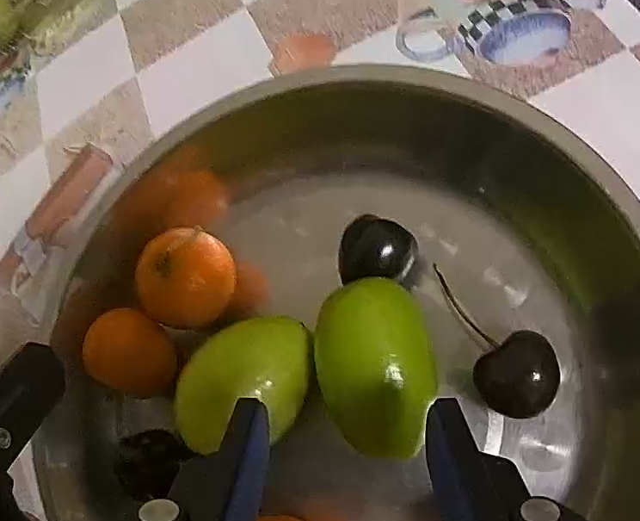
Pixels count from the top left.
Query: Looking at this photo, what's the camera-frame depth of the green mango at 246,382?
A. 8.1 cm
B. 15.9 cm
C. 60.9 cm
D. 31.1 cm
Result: B
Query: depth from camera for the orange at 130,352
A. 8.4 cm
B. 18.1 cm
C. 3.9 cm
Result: B
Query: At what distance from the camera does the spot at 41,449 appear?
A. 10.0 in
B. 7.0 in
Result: B
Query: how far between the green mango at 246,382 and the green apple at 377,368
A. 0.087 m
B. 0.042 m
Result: B
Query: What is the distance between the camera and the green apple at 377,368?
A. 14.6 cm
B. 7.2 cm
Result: A
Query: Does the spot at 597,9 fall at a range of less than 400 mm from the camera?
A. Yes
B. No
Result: A
